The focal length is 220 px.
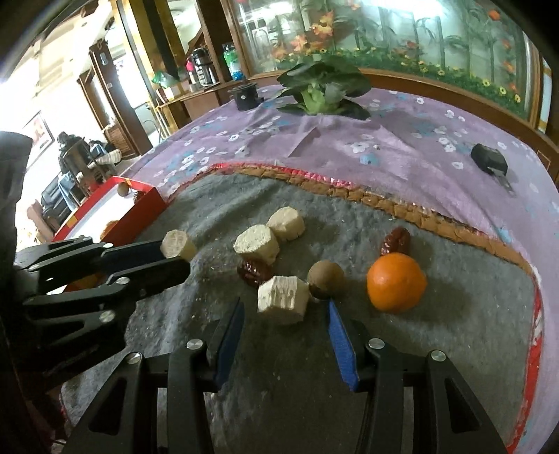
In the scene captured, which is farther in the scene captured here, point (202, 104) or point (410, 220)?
point (202, 104)

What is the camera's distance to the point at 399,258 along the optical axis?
0.335ft

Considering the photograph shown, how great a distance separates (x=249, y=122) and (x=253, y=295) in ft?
1.169

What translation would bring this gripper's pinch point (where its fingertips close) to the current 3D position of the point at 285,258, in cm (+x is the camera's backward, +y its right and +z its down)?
(-2.2, 0.1, -2.9)

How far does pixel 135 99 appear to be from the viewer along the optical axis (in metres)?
2.642

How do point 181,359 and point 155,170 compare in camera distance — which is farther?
point 155,170

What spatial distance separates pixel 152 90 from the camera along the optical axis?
1345 mm

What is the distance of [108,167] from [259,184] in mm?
3655

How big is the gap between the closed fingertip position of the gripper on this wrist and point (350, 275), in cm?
4.7

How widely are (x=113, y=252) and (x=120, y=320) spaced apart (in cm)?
6.3

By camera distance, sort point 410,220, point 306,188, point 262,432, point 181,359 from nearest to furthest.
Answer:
point 181,359, point 262,432, point 410,220, point 306,188

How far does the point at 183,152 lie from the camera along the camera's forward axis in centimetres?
34.5

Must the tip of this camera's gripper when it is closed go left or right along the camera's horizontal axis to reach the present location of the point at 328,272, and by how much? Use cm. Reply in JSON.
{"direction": "right", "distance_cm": 2.5}

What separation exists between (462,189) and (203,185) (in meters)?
0.277

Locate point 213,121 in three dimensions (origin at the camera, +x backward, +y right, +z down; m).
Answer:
(-0.431, -0.164, -0.305)

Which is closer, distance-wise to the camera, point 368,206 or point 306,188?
point 368,206

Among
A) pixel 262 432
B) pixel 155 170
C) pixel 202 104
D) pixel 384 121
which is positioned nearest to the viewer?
pixel 262 432

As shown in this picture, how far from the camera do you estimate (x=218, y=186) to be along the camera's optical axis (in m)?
0.218

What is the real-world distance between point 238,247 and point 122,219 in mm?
149

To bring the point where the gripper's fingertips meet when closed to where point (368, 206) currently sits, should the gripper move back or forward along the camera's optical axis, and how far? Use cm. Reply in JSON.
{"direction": "forward", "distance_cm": 3.1}

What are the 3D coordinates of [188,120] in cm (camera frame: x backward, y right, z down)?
(-178.6, -96.4, -131.9)

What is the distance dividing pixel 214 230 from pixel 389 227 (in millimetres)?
141

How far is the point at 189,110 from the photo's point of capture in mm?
1367

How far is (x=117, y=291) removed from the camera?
79mm

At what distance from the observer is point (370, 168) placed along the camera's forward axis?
191 mm

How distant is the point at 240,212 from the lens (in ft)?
0.602

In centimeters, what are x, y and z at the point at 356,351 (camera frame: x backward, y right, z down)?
(-7.1, 2.8, 3.9)
